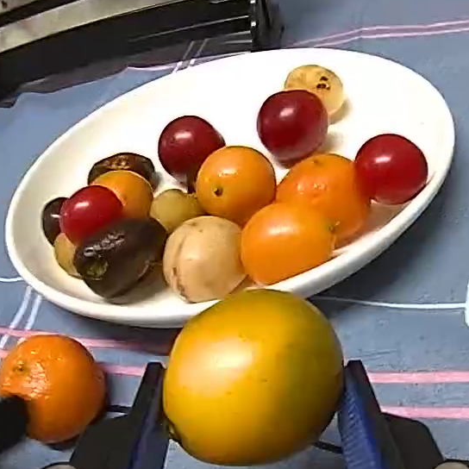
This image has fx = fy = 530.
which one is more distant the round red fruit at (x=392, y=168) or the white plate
the white plate

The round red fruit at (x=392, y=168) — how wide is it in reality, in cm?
3.0 cm

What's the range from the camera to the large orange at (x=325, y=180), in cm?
22.8 cm

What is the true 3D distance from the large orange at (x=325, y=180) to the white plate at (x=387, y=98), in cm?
11.1 cm

